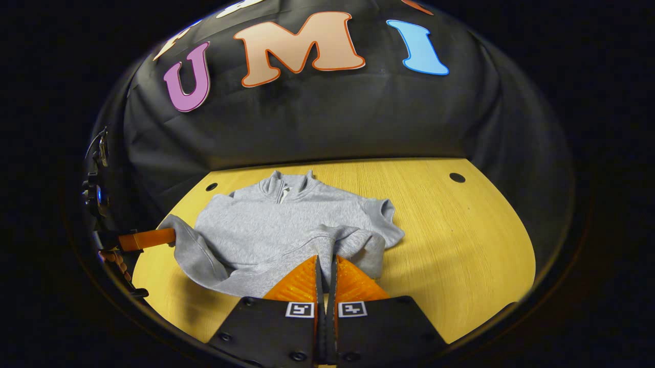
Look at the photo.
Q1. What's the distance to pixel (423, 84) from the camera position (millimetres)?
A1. 350 millimetres.

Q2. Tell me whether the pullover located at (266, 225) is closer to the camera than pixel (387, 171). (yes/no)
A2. Yes.

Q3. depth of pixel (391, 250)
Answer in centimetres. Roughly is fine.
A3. 24 centimetres.

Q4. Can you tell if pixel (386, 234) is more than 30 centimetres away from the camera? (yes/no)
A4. No.

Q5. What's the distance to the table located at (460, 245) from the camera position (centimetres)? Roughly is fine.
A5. 21 centimetres.

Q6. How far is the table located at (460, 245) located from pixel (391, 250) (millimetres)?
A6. 141 millimetres.

